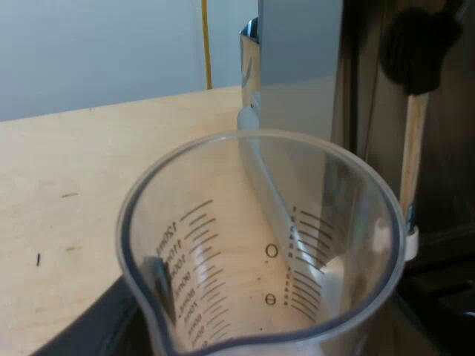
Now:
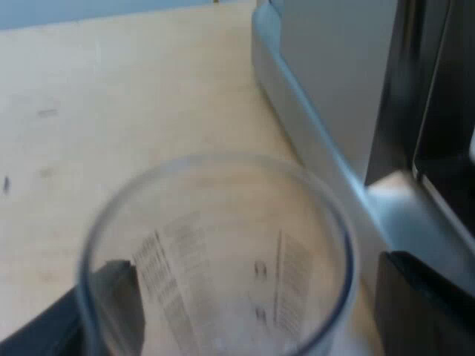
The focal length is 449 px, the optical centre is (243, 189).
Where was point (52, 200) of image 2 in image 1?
[76, 273]
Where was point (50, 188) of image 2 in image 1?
[74, 263]
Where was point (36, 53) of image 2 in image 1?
[57, 139]
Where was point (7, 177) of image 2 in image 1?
[39, 254]
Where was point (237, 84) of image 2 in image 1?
[226, 166]
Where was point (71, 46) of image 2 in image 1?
[87, 132]
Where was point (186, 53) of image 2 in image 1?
[184, 137]
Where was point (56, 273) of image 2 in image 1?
hidden
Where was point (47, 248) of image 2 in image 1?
[74, 314]
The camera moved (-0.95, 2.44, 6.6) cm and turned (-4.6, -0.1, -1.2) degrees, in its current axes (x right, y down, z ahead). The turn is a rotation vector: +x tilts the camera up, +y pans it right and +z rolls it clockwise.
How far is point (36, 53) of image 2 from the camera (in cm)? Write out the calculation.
In image 1: (57, 139)
Lens distortion: small
Without the rotation = (57, 139) rotated by (4.6, 0.1, 1.2) degrees = (57, 98)
Parallax in y = 98 − 53 = 45 px
Pixels from centre = 98 − 189 = -91 px
Depth = (focal length × move down − pixels from centre × move ahead) ÷ parallax = (449 × 2.44 − (-91) × 6.6) ÷ 45 = (1095.56 − (-600.6)) ÷ 45 = 1696.16 ÷ 45 = 37.7 cm
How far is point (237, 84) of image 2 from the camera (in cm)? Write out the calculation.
In image 1: (226, 166)
Lens distortion: small
Without the rotation = (226, 166) rotated by (4.6, 0.1, 1.2) degrees = (228, 129)
Parallax in y = 129 − 84 = 45 px
Pixels from centre = 129 − 189 = -60 px
Depth = (focal length × move down − pixels from centre × move ahead) ÷ parallax = (449 × 2.44 − (-60) × 6.6) ÷ 45 = (1095.56 − (-396)) ÷ 45 = 1491.56 ÷ 45 = 33.1 cm
